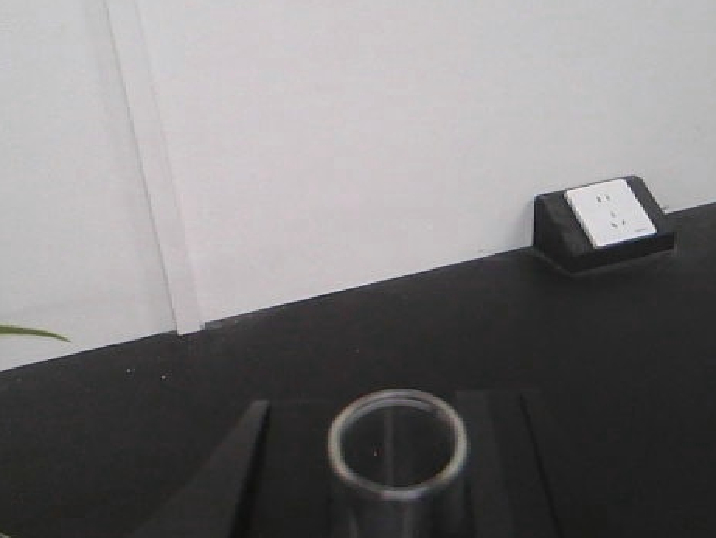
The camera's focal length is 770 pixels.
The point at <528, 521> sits 8.9 cm from the camera.
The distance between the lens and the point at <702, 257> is 89.8 cm.
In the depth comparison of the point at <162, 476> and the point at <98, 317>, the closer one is the point at <162, 476>.
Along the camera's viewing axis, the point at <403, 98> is 81.9 cm out.
